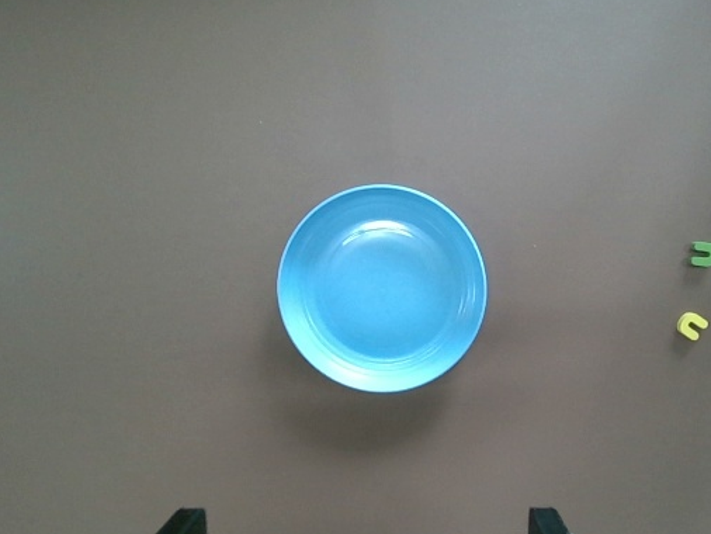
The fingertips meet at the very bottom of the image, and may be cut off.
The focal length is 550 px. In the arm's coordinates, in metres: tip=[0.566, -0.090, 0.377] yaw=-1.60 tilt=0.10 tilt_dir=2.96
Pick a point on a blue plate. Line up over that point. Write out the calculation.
Blue plate: at (381, 278)
Spot straight below the gripper: (398, 305)
Offset right in the image ≈ -0.017 m
Offset up in the image ≈ 0.026 m
Image right, in the arm's axes = (cos(yaw), sin(yaw)) = (cos(-1.60), sin(-1.60)) = (-0.029, -1.000)
Image up, in the arm's axes = (-sin(yaw), cos(yaw)) = (1.000, -0.029)
Move = offset right × image right + offset up × image up = -0.017 × (-0.029, -1.000) + 0.026 × (1.000, -0.029) = (0.026, 0.016) m
Goal = tip + move = (0.566, -0.090) + (0.026, 0.016) = (0.592, -0.074) m
Length of the move = √(0.026² + 0.016²) = 0.031 m
Lined up before moving (within 0.02 m)? 0.031 ≥ 0.02, so no
